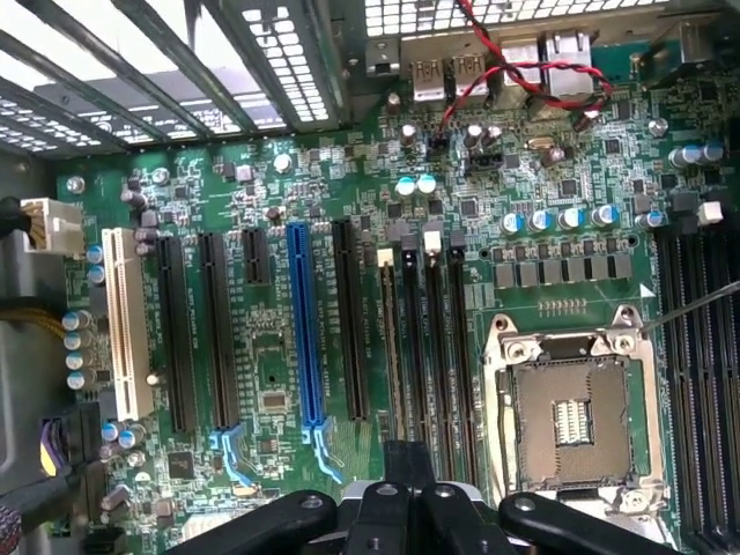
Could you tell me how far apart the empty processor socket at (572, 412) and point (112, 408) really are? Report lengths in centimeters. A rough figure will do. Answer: 21 centimeters.
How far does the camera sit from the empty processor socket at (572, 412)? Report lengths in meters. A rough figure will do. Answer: 0.21 meters.
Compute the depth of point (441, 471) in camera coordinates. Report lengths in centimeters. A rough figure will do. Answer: 21 centimeters.
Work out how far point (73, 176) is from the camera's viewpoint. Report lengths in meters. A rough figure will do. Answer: 0.22 meters.
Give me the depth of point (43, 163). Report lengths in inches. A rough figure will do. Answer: 8 inches.
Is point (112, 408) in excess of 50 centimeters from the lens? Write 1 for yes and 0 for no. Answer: 0
